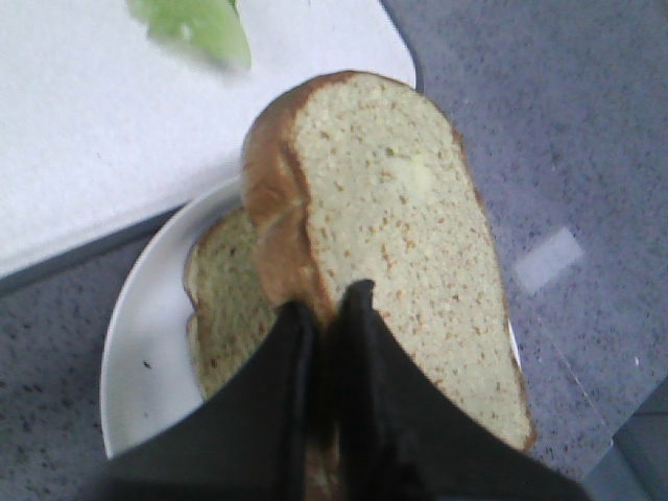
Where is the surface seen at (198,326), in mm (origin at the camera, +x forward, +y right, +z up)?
(197, -52, -38)

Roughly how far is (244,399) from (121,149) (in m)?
0.175

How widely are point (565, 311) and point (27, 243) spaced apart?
0.269 metres

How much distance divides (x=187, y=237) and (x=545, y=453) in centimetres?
20.3

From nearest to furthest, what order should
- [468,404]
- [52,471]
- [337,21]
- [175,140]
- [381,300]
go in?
[381,300] → [468,404] → [52,471] → [175,140] → [337,21]

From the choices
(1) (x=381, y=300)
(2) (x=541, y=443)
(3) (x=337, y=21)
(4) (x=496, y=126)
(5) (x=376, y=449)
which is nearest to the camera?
(5) (x=376, y=449)

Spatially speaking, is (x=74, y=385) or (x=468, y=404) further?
(x=74, y=385)

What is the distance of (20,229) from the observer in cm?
19.8

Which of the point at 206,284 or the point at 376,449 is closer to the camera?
the point at 376,449

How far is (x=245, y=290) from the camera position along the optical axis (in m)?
0.205

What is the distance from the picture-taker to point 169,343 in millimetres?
204

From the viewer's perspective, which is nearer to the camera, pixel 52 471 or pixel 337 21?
pixel 52 471

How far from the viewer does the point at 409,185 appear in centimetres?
15.3

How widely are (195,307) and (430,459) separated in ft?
0.514

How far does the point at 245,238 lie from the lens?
8.36 inches

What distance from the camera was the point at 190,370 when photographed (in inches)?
8.08

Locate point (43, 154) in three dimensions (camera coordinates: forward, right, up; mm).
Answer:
(210, -119, 29)

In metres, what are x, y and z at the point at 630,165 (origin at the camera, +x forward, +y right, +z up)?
(0.357, 0.205, 0.043)

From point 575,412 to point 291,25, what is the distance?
0.256 metres

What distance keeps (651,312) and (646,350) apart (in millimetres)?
26

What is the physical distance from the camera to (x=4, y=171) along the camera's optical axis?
0.203m

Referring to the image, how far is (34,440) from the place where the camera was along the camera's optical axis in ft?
0.603

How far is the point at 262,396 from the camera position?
7.9 cm
